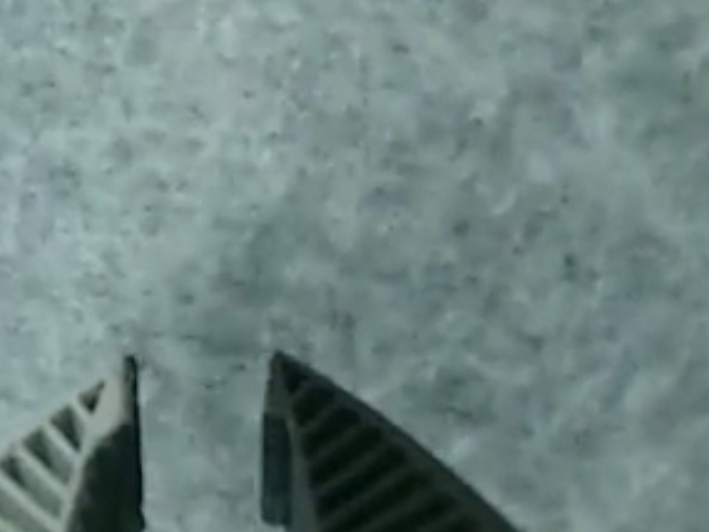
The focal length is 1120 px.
Operator: Say the depth of the spot at pixel column 138, row 436. Roughly is fine.
Robot: roughly 12 centimetres
Operator: Guess how far the spot at pixel column 578, row 26 is from the lens. Roughly is fine.
Robot: roughly 13 centimetres
Operator: depth from camera for the spot at pixel column 513, row 297
Roughly is fine.
Robot: roughly 13 centimetres
